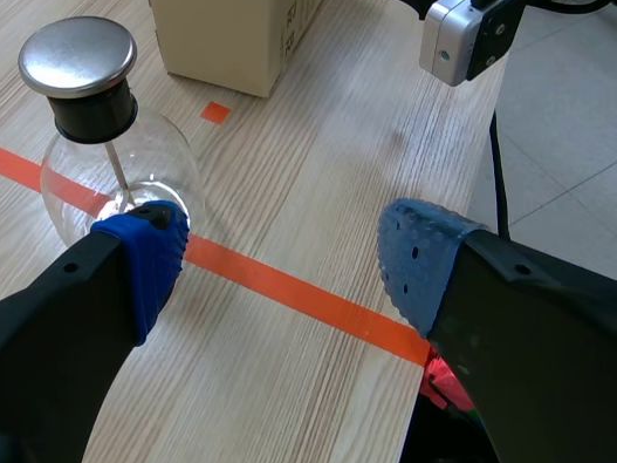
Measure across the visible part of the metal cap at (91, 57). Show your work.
True size ≈ 4.9 cm
Edges: (19, 57), (135, 57)
Apparent size = 135 - 19 = 116 px
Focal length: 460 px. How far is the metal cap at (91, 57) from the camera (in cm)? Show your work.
Depth = focal length * true size / apparent size = 460 * 4.9 / 116 = 19.4 cm
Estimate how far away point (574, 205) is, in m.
1.161
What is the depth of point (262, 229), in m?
0.326
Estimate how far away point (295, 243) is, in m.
0.319
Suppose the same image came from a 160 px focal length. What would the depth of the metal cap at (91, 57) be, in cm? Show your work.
Depth = focal length * true size / apparent size = 160 * 4.9 / 116 = 6.8 cm
